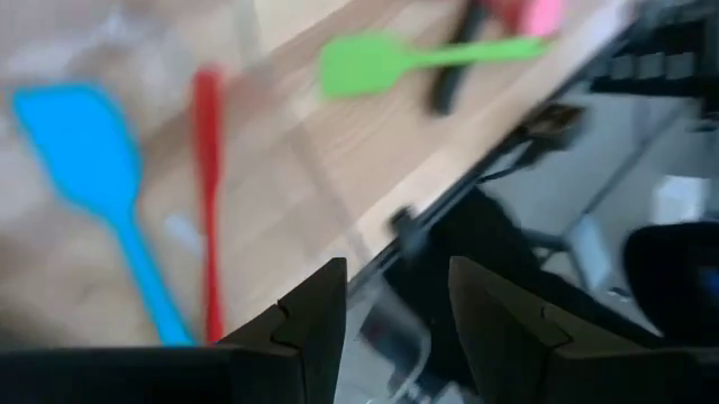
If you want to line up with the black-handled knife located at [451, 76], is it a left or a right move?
Right, judging by the image.
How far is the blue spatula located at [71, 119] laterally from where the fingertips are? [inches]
It's 5.7 in to the left.
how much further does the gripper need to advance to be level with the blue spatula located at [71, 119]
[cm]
The blue spatula located at [71, 119] is 7.4 cm ahead.
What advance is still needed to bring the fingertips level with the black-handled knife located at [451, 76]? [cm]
That'd be 21.1 cm.
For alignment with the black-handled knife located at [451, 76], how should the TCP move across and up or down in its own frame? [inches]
Aligning the claw with the black-handled knife located at [451, 76] in gripper coordinates takes 2.3 in to the right and 2.1 in up.
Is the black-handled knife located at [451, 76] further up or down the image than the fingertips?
The black-handled knife located at [451, 76] is further up in the image.
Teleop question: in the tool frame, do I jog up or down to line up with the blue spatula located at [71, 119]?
In the gripper's frame, pointing straight at the blue spatula located at [71, 119] requires the gripper to move up.
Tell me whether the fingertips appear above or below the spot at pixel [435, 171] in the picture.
In the picture, the fingertips are below the spot at pixel [435, 171].
